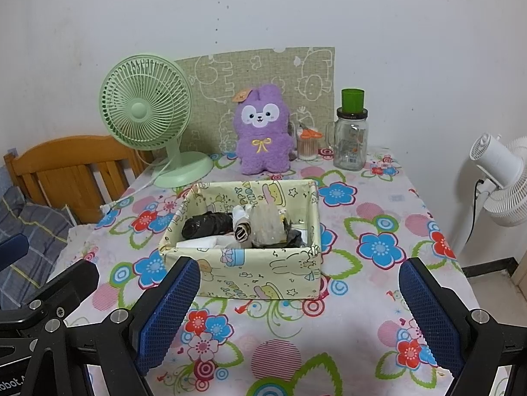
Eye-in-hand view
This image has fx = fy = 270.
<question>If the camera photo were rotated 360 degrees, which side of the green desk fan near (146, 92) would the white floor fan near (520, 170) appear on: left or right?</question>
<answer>right</answer>
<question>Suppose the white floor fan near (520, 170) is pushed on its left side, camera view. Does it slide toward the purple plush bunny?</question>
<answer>no</answer>
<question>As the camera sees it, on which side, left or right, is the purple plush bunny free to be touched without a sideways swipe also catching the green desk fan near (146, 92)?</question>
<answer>right</answer>
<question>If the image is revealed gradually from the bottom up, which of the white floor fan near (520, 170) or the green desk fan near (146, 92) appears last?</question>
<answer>the green desk fan</answer>
